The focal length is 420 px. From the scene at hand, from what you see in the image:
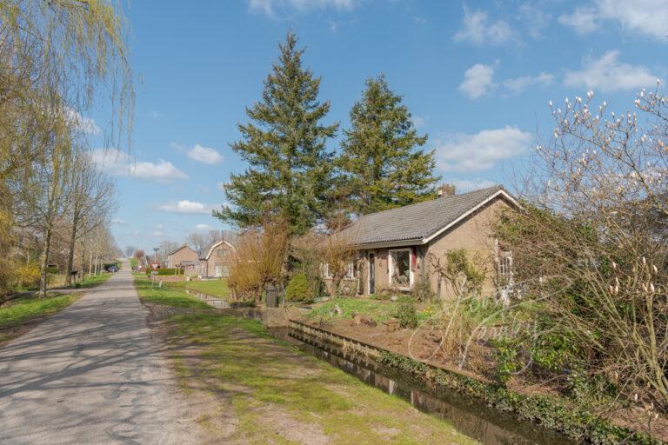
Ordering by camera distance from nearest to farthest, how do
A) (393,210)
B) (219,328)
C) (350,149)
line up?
(219,328)
(393,210)
(350,149)

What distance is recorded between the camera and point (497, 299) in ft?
28.5

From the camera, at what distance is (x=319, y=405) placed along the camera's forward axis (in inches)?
233

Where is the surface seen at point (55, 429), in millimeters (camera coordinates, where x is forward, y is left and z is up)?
(4594, 3078, -2291)

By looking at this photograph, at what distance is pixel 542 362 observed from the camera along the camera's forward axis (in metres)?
6.62

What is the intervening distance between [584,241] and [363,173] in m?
32.0

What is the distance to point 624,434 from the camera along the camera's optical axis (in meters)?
5.35

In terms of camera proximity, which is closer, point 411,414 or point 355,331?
point 411,414

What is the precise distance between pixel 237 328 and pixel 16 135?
783 centimetres

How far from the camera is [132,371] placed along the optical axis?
722 cm

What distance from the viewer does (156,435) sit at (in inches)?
181

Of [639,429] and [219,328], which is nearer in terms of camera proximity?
[639,429]

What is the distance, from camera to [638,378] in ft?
19.6

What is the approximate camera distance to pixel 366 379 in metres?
9.20

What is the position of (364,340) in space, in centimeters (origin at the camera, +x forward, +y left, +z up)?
(1180, -85, -334)

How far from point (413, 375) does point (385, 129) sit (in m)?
31.3

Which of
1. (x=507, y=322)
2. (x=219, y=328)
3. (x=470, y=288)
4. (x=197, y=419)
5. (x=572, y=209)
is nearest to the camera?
(x=197, y=419)

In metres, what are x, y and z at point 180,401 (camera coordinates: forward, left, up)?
(5.75, 2.12, -2.47)

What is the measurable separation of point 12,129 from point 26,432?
15.2 ft

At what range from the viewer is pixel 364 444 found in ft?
15.4

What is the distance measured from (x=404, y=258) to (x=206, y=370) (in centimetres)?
1365

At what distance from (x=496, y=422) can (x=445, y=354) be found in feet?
8.28
